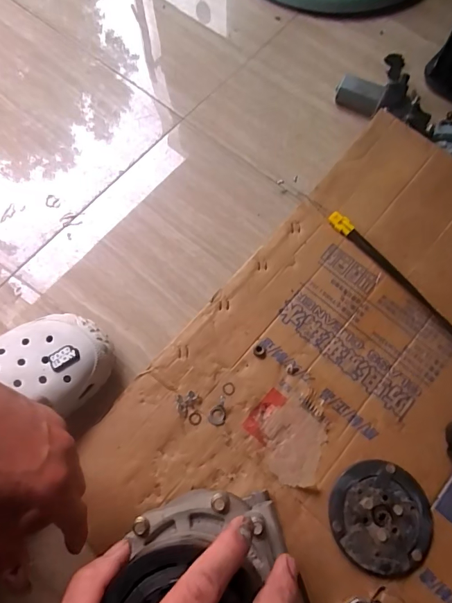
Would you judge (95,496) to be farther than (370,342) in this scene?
No

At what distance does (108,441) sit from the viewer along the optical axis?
0.432 m

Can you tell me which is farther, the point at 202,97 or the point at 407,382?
the point at 202,97

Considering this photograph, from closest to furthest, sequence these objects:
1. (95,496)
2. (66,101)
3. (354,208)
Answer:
(95,496) → (354,208) → (66,101)

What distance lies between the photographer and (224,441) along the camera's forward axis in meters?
0.432

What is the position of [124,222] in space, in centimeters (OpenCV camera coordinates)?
(-13.7, -10.7, 53.0)

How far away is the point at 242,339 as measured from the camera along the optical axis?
0.460 metres

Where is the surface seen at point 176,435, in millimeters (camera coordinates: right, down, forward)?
(-55, 148, 434)

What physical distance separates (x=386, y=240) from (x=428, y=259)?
5.5 centimetres

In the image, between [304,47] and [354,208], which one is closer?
[354,208]

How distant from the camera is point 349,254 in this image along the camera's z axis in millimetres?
496

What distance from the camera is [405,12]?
0.669 meters

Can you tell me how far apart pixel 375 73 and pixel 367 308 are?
1.310ft

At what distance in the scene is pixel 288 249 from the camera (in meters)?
0.495

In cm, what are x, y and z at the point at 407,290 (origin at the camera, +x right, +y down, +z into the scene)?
(22.2, -1.4, 48.1)

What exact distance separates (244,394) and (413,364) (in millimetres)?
198

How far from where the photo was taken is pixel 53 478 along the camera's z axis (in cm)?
25.7

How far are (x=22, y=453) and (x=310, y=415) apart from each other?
292mm

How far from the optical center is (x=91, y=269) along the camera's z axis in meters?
0.505

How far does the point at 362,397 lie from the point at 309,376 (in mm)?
63

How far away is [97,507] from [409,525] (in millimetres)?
316

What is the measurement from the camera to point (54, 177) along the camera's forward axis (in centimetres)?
54.8

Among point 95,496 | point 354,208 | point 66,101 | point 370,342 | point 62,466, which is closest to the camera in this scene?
point 62,466
